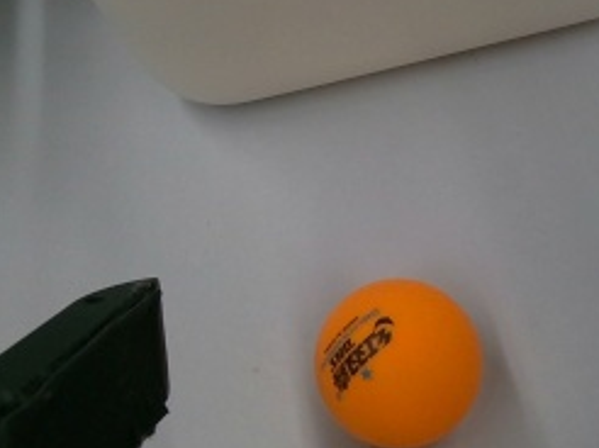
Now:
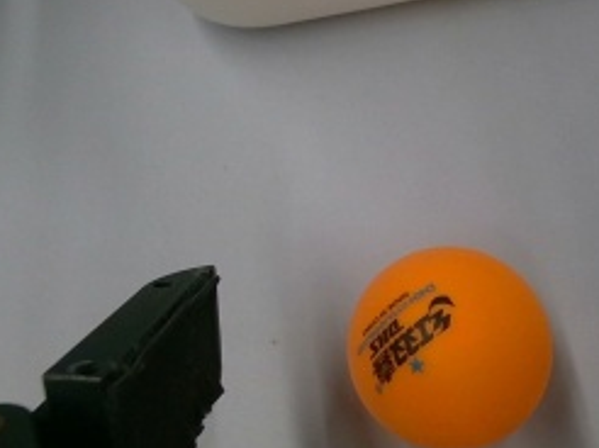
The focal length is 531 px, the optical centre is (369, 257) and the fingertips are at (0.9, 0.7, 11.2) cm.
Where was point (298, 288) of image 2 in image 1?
[272, 319]
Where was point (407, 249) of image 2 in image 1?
[366, 283]
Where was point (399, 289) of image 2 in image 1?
[351, 314]
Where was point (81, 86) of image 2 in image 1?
[80, 160]
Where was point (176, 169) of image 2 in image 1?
[163, 225]
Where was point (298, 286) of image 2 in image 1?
[272, 317]
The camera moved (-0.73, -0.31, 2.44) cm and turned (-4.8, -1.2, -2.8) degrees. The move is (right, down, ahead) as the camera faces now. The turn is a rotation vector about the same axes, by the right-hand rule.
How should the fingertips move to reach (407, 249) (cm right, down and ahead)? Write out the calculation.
In image 1: (366, 283)
Lens distortion: small
With the camera's turn undone = (366, 283) rotated by (4.8, 1.2, 2.8) degrees = (377, 239)
Shift in x = 377 - 407 = -30 px
Pixels from centre = 377 - 369 = 8 px
Depth = (focal length * move right - pixels from centre * move ahead) / shift = (531 * (-0.73) - 8 * 2.44) / (-30) = (-387.63 - 19.52) / (-30) = -407.15 / (-30) = 13.6 cm
Right of the camera = (x - centre x) * depth / focal length = (407 - 369) * 13.6 / 531 = 1.0 cm
Down from the camera = (y - centre y) * depth / focal length = (249 - 257) * 13.6 / 531 = -0.2 cm
From the fingertips = (right, down, depth) - fingertips = (1.0, -0.2, 13.6) - (0.9, 0.7, 11.2) = (0.1, -0.9, 2.4) cm
If I closed now, would that point be between the fingertips? no
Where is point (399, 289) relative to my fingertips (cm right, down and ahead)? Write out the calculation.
In image 1: (351, 314)
Lens distortion: small
With the camera's turn undone = (351, 314) rotated by (4.8, 1.2, 2.8) degrees = (361, 269)
Shift in x = 361 - 399 = -38 px
Pixels from centre = 361 - 369 = -8 px
Depth = (focal length * move right - pixels from centre * move ahead) / shift = (531 * (-0.73) - (-8) * 2.44) / (-38) = (-387.63 - (-19.52)) / (-38) = -368.11 / (-38) = 9.7 cm
Right of the camera = (x - centre x) * depth / focal length = (399 - 369) * 9.7 / 531 = 0.5 cm
Down from the camera = (y - centre y) * depth / focal length = (289 - 257) * 9.7 / 531 = 0.6 cm
From the fingertips = (right, down, depth) - fingertips = (0.5, 0.6, 9.7) - (0.9, 0.7, 11.2) = (-0.4, -0.1, -1.5) cm
If I closed now, would that point be between the fingertips? yes
